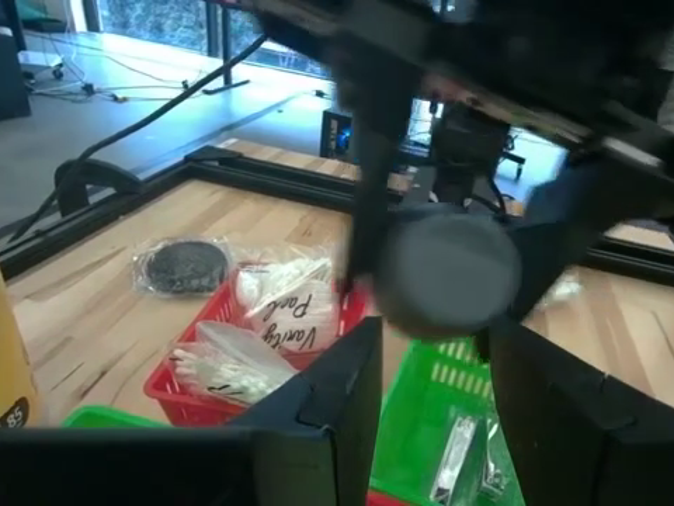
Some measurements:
the dark grey round disc at (440, 267) forward offset from fingertips along the approach axis (inches): 0.6
